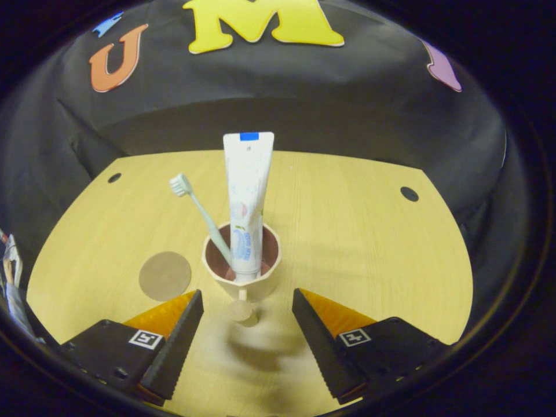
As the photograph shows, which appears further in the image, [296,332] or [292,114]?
[292,114]

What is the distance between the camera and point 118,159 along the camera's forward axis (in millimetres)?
517

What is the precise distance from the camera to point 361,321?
0.282 feet

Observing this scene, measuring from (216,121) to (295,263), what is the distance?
43.6cm

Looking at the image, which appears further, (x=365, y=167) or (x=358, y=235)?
(x=365, y=167)

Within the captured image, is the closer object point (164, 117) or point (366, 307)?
point (366, 307)

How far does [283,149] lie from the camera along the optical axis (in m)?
0.495

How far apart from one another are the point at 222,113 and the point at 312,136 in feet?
0.800

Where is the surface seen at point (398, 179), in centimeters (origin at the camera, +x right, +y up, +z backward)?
(33.5, 9.1, -42.6)

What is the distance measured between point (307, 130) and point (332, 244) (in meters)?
0.328

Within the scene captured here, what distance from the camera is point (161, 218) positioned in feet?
0.989

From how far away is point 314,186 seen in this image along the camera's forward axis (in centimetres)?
38.5

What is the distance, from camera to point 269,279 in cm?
15.5

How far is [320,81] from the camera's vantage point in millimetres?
320

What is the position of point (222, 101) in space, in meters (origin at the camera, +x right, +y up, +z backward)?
(-0.127, 0.310, -0.381)

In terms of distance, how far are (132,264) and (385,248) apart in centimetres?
42.4

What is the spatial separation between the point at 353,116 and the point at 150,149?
0.634 metres

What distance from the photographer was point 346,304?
206 mm

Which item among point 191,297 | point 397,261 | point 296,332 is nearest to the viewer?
point 191,297

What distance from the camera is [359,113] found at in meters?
0.368

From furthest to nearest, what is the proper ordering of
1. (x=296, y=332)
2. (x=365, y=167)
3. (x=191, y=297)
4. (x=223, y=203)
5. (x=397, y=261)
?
(x=365, y=167), (x=223, y=203), (x=397, y=261), (x=296, y=332), (x=191, y=297)

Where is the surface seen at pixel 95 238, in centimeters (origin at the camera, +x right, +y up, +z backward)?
(-37.8, -7.1, -24.4)

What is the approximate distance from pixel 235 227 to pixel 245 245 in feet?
0.065
